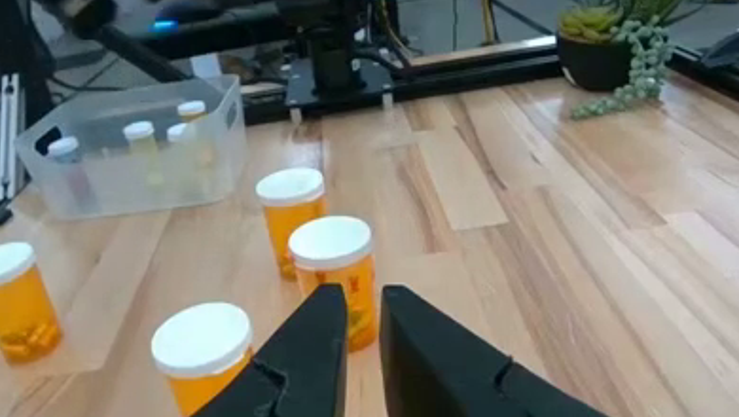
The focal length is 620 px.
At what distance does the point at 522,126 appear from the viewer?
62.9 centimetres

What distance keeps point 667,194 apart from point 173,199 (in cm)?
40.7

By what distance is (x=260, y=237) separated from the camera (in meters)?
0.489

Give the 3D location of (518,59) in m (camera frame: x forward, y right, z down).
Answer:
(0.767, 0.179, -0.182)

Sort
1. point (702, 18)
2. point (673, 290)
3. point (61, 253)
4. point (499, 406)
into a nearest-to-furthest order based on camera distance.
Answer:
point (499, 406)
point (673, 290)
point (61, 253)
point (702, 18)

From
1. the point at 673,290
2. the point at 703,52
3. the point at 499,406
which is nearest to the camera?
the point at 499,406

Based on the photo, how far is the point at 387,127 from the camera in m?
0.675

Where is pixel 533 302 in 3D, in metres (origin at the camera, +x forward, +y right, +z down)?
(0.381, 0.098, 0.057)

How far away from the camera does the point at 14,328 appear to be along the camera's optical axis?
36.7cm

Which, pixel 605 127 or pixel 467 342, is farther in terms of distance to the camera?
pixel 605 127

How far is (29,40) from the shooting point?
0.672 m

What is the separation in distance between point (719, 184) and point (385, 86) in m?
0.373

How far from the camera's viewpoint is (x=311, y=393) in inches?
2.62

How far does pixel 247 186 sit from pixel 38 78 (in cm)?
32.3

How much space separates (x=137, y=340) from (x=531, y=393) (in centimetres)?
36.6

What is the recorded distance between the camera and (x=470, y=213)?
0.485 meters

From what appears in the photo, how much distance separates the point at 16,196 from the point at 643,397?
0.612m

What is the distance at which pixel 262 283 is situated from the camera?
1.420 ft

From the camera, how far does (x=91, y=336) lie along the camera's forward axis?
396mm

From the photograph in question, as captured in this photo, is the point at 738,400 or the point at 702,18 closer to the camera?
the point at 738,400

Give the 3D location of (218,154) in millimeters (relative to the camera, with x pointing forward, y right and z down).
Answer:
(547, -138, -49)

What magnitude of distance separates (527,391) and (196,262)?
42.6 cm

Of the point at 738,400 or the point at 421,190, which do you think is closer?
the point at 738,400
